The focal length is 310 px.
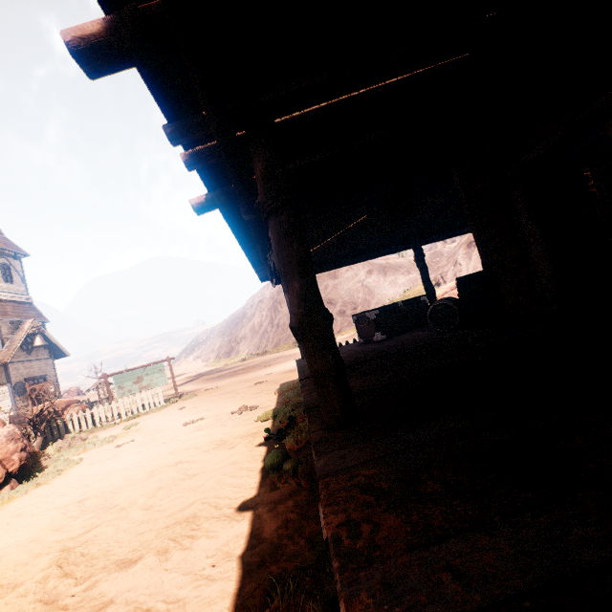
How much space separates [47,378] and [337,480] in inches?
1156

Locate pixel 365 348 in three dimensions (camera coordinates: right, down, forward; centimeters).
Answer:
(142, 101, 727)

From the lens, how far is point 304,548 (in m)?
2.62

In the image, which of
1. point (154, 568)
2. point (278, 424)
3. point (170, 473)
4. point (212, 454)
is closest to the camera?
point (154, 568)

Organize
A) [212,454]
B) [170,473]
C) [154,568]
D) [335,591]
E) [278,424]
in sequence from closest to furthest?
[335,591] → [154,568] → [170,473] → [212,454] → [278,424]

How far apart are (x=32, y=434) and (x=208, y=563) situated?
1489 cm

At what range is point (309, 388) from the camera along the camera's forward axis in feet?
14.2

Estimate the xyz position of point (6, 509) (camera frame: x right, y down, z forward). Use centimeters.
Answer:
(-590, 400, 603)

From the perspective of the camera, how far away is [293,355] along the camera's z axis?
82.0 feet

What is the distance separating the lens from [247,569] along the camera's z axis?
2.56m

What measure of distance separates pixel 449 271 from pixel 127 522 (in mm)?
23610

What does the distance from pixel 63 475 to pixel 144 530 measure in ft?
17.8

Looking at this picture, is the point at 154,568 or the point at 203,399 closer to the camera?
the point at 154,568

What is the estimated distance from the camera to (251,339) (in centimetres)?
5353

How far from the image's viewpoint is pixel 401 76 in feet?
9.73

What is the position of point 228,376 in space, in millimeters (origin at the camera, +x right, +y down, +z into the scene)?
(-5683, 5125, 22312)

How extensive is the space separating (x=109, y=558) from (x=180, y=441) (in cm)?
434

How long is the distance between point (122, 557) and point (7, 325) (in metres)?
25.7

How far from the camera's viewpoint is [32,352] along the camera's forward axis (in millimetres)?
22344

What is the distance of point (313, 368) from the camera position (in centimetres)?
246

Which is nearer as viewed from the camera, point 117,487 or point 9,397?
point 117,487

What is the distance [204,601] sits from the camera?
2.36m

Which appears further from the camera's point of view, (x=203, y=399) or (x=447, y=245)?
(x=447, y=245)
